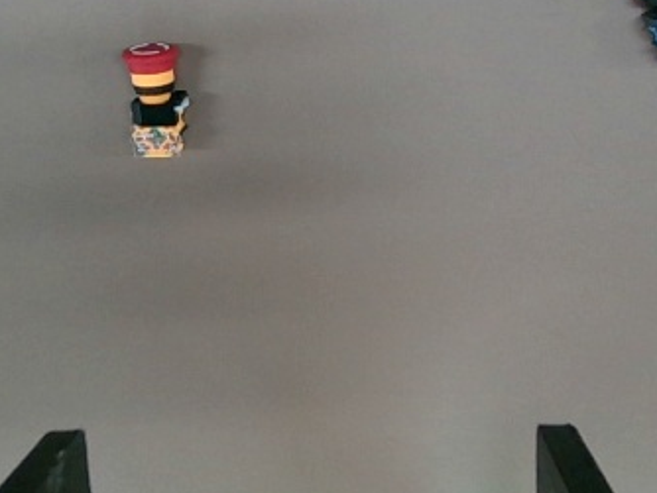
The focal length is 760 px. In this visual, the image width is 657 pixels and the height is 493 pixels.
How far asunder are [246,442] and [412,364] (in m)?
0.161

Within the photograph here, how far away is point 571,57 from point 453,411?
0.309 metres

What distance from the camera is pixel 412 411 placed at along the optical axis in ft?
2.156

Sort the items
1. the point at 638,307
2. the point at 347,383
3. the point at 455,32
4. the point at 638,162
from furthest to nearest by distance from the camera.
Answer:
the point at 347,383
the point at 638,307
the point at 638,162
the point at 455,32

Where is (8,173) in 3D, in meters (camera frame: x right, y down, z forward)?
(-0.242, -0.056, 0.583)

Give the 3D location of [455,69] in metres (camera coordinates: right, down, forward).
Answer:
(0.091, -0.127, 0.534)

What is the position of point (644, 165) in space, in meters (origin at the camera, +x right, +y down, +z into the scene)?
(0.237, -0.060, 0.557)

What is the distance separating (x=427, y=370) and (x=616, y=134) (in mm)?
243

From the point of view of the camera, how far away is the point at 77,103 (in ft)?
1.830

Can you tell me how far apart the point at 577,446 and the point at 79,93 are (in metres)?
0.496

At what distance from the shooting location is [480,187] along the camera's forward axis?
571 mm

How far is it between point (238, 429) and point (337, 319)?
13.7 centimetres

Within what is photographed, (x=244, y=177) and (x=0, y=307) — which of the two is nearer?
(x=244, y=177)

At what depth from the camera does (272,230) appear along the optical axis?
0.594 meters

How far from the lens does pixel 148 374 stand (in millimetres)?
653

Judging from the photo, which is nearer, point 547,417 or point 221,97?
point 221,97

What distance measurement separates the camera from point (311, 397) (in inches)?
25.81

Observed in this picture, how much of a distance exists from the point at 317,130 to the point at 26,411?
0.354 meters

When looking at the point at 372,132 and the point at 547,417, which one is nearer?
the point at 372,132

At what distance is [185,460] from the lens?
0.688m

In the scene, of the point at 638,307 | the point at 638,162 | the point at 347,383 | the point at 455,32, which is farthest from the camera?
the point at 347,383

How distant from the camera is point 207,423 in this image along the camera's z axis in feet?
2.199

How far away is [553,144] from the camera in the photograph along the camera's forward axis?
554mm
